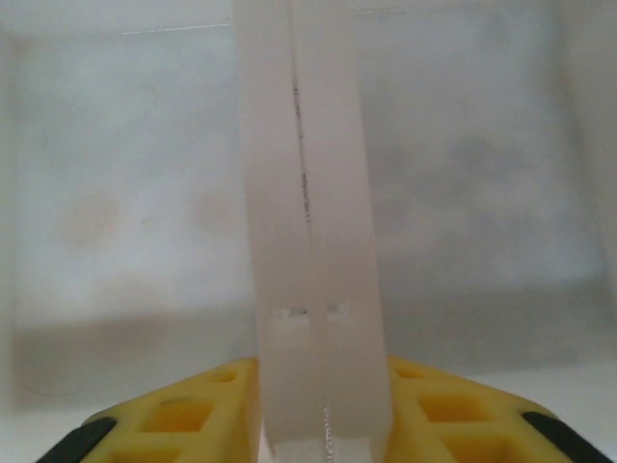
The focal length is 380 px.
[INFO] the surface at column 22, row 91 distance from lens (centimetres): 14.5
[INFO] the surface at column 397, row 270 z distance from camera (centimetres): 13.8
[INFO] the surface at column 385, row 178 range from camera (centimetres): 14.2
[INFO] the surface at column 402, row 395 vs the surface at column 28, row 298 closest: surface at column 402, row 395
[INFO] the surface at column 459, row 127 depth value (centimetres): 14.6
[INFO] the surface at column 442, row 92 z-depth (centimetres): 14.7
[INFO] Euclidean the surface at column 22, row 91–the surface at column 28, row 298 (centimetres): 8.0
